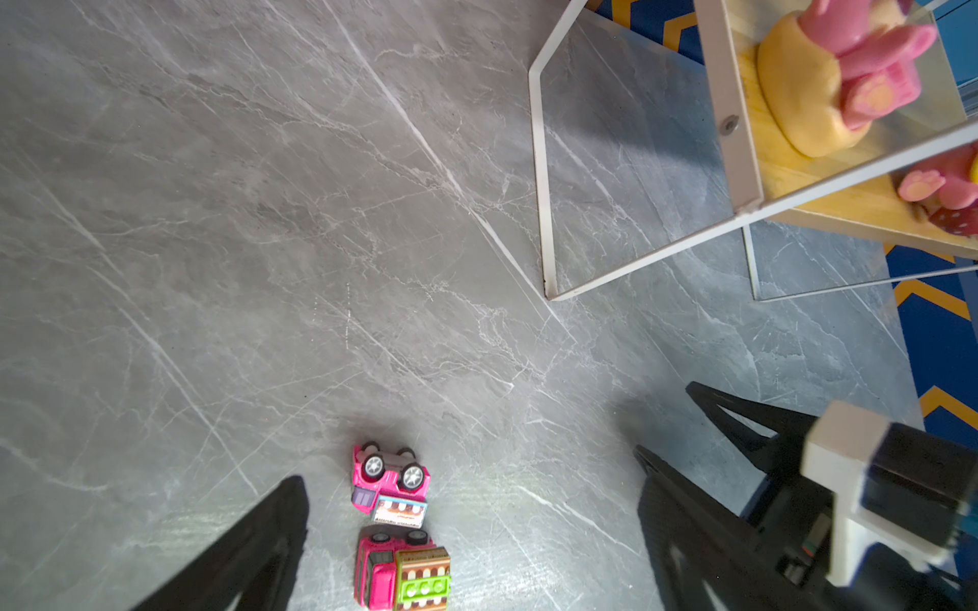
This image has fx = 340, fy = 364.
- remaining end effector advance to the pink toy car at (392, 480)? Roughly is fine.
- Close to 0.07 metres.
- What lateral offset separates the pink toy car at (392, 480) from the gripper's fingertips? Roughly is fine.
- Just about 0.05 metres left.
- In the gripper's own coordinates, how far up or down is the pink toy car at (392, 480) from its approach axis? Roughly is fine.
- You'd move 0.08 metres down.
